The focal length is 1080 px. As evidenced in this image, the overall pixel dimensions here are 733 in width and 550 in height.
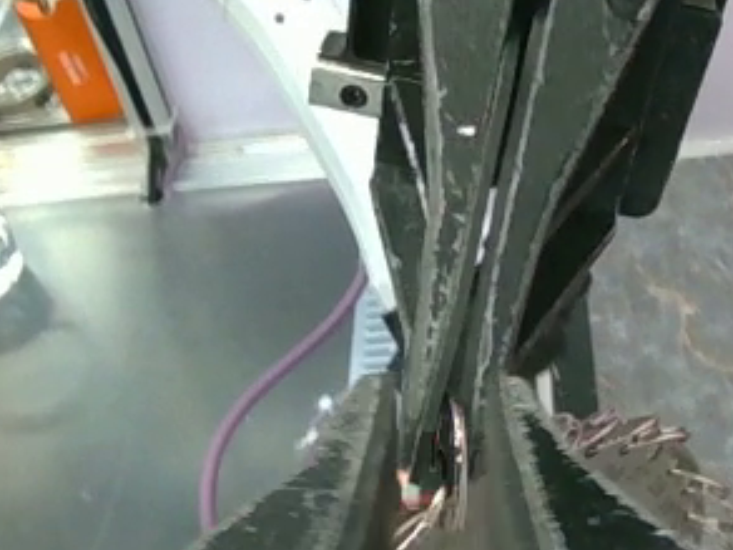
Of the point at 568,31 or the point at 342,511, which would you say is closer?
the point at 342,511

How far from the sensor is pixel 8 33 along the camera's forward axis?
1.037 metres

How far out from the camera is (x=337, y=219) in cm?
80.3

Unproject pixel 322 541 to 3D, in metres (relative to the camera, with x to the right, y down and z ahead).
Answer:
(-0.003, 0.022, 0.090)

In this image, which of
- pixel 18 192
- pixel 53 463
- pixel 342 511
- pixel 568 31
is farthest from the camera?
pixel 18 192

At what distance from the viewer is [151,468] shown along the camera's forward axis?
2.217 ft

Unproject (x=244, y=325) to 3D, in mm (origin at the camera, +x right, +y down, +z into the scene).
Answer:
(-81, 34, 746)

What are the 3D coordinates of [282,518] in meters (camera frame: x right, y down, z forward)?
(-0.007, 0.021, 0.096)

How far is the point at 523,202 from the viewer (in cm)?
16.7

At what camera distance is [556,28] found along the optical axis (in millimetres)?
168

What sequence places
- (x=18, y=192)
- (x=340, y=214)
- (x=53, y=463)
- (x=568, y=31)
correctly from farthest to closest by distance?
(x=18, y=192), (x=340, y=214), (x=53, y=463), (x=568, y=31)

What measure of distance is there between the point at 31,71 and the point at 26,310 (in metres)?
0.282

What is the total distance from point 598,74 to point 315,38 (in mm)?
378

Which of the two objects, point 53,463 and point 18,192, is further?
point 18,192

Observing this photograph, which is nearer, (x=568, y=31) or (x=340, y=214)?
(x=568, y=31)

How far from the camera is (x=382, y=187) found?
21.7cm

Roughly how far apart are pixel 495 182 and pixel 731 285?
568mm

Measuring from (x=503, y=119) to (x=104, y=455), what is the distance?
1.860ft

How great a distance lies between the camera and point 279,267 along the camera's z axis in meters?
0.779

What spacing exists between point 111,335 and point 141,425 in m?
0.089

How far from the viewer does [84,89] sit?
910 millimetres

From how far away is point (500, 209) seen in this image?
0.556ft

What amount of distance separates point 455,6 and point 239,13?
395 mm
